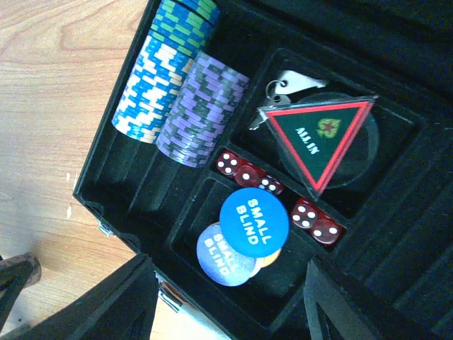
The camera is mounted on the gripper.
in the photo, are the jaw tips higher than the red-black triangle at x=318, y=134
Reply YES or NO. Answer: NO.
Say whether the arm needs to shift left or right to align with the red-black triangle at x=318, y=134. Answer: For the red-black triangle at x=318, y=134, it's right.
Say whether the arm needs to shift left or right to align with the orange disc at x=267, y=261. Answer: For the orange disc at x=267, y=261, it's right.
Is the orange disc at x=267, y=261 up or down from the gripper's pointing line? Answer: The gripper should go down.
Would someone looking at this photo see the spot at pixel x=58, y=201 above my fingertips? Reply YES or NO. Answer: YES.
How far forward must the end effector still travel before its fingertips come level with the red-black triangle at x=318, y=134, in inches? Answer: Something like 3.6 in.
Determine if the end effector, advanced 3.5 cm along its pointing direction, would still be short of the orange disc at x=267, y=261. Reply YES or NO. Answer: YES
